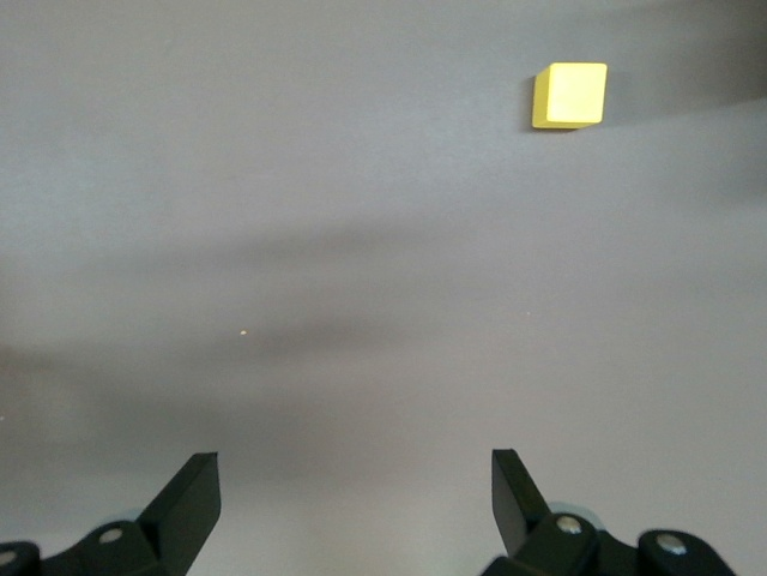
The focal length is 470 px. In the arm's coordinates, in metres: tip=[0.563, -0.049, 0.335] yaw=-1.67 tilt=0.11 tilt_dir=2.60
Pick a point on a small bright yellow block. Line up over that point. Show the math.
Small bright yellow block: at (568, 101)
Going straight down, the gripper lands at: (387, 278)
Error right in the picture ~ 0.165 m
Error up in the picture ~ 0.168 m
Picture right, in the arm's axes = (cos(yaw), sin(yaw)) = (cos(-1.67), sin(-1.67)) = (-0.099, -0.995)
Picture up, in the arm's axes = (-sin(yaw), cos(yaw)) = (0.995, -0.099)
Move = error right * picture right + error up * picture up = 0.165 * (-0.099, -0.995) + 0.168 * (0.995, -0.099) = (0.151, -0.181) m
Goal = tip + move = (0.563, -0.049) + (0.151, -0.181) = (0.714, -0.230) m
Length of the move = sqrt(0.151**2 + (-0.181)**2) = 0.236 m
Lined up to begin with (within 0.02 m)? 0.236 >= 0.02, so no
